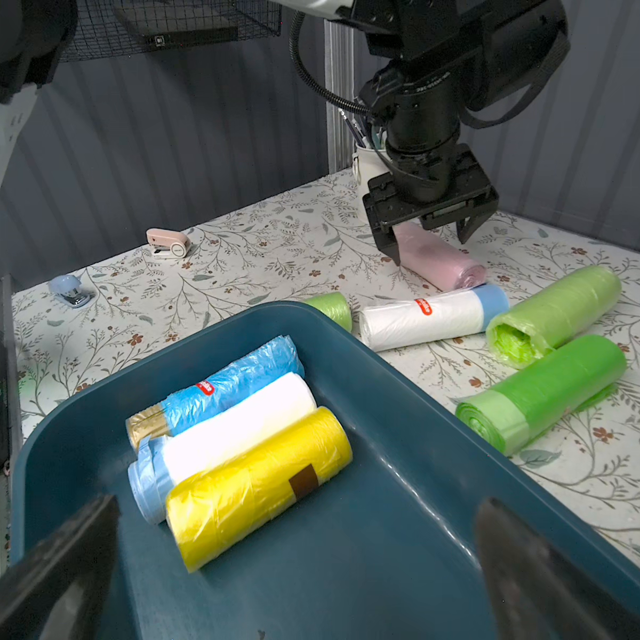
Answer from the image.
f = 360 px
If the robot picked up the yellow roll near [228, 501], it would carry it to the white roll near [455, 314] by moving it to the right in the frame.
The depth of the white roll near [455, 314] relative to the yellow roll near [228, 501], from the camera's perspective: farther.
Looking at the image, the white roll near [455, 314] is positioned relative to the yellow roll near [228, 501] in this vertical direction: up.
